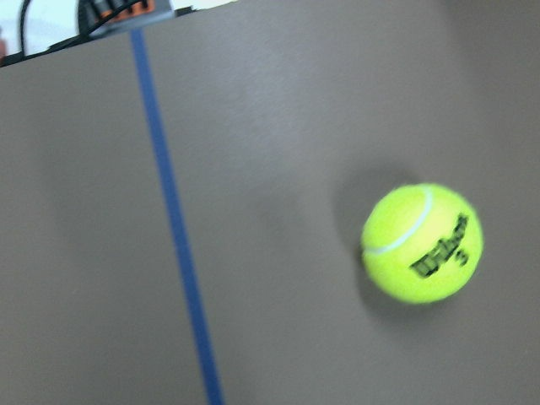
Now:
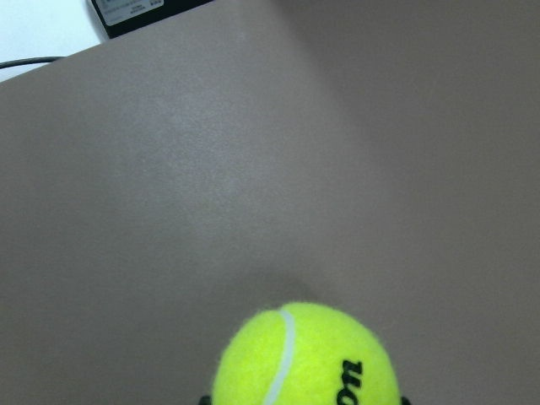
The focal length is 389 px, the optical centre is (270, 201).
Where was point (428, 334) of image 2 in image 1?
[485, 222]
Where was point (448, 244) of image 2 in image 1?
[513, 164]
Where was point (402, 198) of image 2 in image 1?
[487, 126]
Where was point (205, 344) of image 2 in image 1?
[330, 201]
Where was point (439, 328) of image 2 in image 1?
[493, 219]
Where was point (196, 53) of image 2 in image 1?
out of view
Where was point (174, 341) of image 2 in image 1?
[310, 195]
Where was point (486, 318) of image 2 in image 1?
[528, 219]
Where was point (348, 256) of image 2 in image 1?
[439, 160]
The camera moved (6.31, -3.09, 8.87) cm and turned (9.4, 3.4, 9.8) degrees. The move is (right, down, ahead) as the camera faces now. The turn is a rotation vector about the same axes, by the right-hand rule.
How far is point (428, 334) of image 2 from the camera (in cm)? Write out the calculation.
Same point in image 1: (485, 222)
Lens distortion: small
Without the rotation = (485, 222) rotated by (-9.4, -3.4, -9.8) degrees = (465, 250)
Shift in y = 250 − 334 = -84 px
Pixels from centre = 250 − 201 = 49 px
Depth = (focal length × move down − pixels from centre × move ahead) ÷ shift = (389 × (-3.09) − 49 × 8.87) ÷ (-84) = (-1202.01 − 434.63) ÷ (-84) = -1636.64 ÷ (-84) = 19.5 cm
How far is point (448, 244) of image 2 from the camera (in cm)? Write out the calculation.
Same point in image 1: (513, 164)
Lens distortion: small
Without the rotation = (513, 164) rotated by (-9.4, -3.4, -9.8) degrees = (476, 191)
Shift in y = 191 − 244 = -53 px
Pixels from centre = 191 − 201 = -10 px
Depth = (focal length × move down − pixels from centre × move ahead) ÷ shift = (389 × (-3.09) − (-10) × 8.87) ÷ (-53) = (-1202.01 − (-88.7)) ÷ (-53) = -1113.31 ÷ (-53) = 21.0 cm
